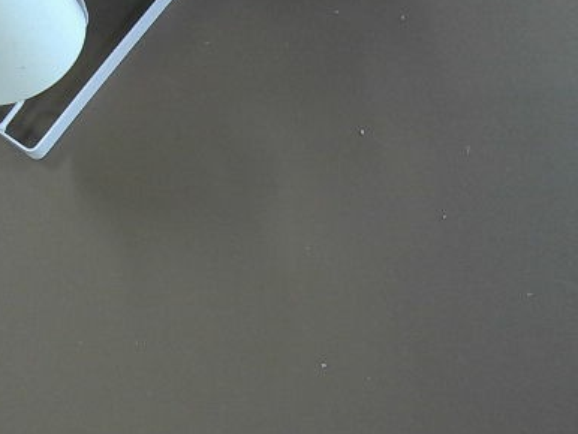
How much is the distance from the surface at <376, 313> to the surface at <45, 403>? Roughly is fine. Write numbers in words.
eighteen centimetres
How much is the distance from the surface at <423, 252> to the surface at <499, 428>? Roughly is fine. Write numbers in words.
ten centimetres
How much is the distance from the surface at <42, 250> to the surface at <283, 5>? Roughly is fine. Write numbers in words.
twenty centimetres
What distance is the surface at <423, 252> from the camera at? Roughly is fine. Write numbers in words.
thirty-nine centimetres
